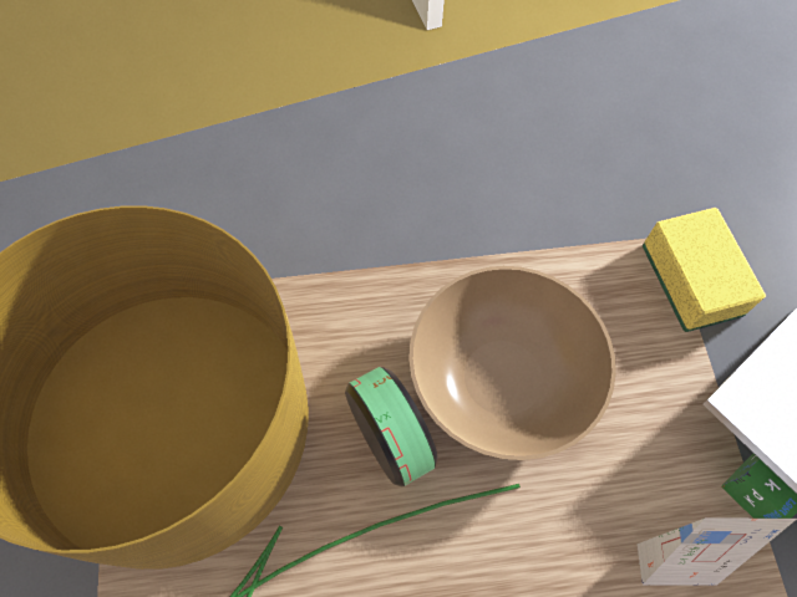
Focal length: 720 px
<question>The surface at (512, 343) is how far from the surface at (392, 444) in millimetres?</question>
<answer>163</answer>
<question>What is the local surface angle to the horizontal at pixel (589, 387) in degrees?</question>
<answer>57</answer>
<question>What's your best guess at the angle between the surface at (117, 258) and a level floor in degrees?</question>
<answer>89</answer>
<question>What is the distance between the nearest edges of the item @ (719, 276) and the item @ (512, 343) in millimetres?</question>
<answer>85</answer>
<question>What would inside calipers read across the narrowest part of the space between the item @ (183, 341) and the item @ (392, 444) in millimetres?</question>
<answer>30</answer>
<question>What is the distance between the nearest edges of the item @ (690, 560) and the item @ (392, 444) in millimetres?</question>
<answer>160</answer>
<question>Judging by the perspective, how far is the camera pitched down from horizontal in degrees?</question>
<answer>65</answer>
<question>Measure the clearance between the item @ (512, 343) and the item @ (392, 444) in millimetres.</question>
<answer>10</answer>
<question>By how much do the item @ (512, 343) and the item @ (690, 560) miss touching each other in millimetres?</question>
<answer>81</answer>
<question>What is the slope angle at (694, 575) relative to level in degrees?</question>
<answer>77</answer>
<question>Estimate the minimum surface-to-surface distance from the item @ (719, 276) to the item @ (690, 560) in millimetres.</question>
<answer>172</answer>
